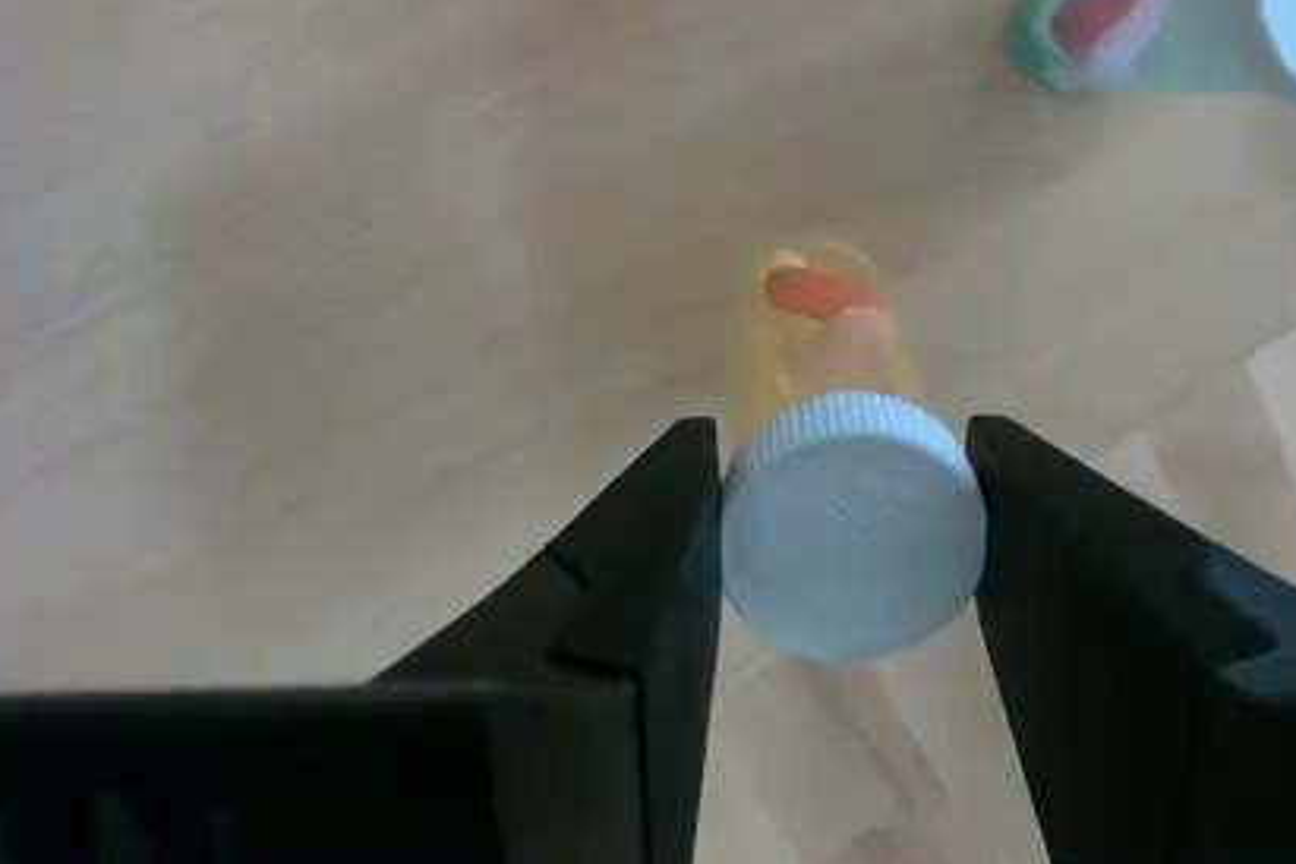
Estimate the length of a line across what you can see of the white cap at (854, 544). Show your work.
True span ≈ 2.6 cm
Opposite edges: (854, 392), (854, 660)
Span in the image = 660 - 392 = 268 px
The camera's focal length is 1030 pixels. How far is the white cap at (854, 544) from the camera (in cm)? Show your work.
Depth = focal length · true span / span in the image = 1030 · 2.6 / 268 = 10.0 cm
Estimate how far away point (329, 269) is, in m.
0.15
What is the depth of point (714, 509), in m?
0.09
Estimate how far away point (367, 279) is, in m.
0.15
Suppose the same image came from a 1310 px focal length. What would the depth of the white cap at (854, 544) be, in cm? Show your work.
Depth = focal length · true span / span in the image = 1310 · 2.6 / 268 = 12.7 cm
